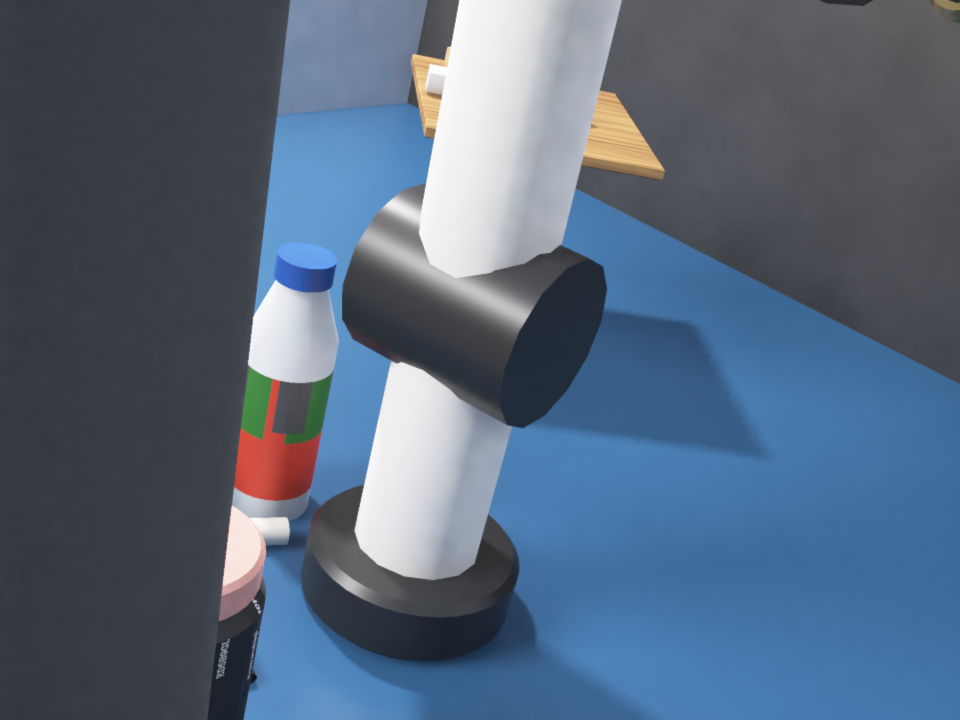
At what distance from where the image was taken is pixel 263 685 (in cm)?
56.7

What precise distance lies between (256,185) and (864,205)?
980mm

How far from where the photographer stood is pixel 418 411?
56.4 cm

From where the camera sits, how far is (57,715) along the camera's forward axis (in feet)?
0.602

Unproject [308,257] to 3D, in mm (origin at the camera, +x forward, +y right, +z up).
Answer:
(623, -85, 51)

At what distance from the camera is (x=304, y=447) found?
657 millimetres

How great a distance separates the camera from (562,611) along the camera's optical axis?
0.662 metres

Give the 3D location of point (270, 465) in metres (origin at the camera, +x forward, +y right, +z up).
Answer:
(0.655, -0.110, -0.055)

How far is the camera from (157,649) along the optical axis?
18.9cm

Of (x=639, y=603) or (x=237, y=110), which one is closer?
(x=237, y=110)

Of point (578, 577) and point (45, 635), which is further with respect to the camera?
point (578, 577)

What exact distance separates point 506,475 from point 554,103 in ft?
1.067

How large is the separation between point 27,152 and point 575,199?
3.671 ft

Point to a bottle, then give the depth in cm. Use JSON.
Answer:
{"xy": [287, 385], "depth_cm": 63.2}

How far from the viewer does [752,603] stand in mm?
707

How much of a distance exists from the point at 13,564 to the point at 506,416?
0.379 m

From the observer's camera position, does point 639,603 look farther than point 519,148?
Yes

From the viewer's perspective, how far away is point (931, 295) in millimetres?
1049
